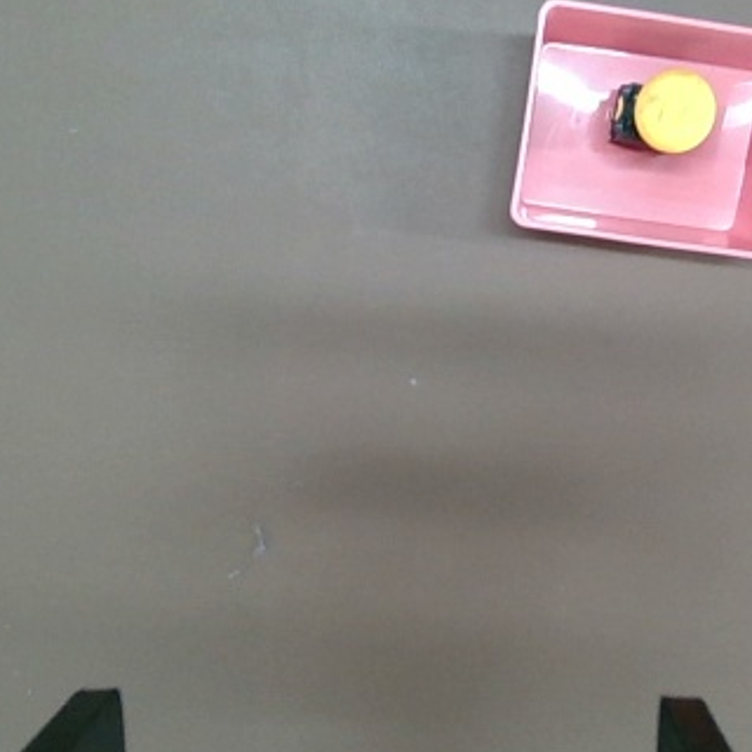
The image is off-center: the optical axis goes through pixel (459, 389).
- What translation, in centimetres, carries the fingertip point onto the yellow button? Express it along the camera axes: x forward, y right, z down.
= (26.8, 11.4, -19.6)
